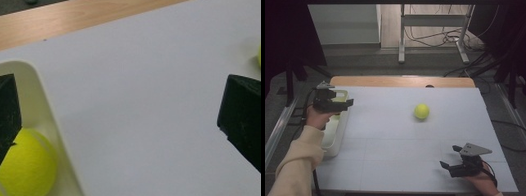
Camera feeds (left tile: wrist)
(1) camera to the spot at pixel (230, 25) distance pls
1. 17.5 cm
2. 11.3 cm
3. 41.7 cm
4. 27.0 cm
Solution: 3
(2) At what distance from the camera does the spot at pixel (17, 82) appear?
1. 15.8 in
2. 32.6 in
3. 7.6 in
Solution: 3
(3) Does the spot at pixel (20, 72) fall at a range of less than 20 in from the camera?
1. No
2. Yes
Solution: 2
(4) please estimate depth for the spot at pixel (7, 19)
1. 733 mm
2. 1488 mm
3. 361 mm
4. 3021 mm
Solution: 3
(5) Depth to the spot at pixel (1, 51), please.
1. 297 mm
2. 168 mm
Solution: 1
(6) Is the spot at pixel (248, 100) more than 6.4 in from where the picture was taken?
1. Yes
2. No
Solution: 2
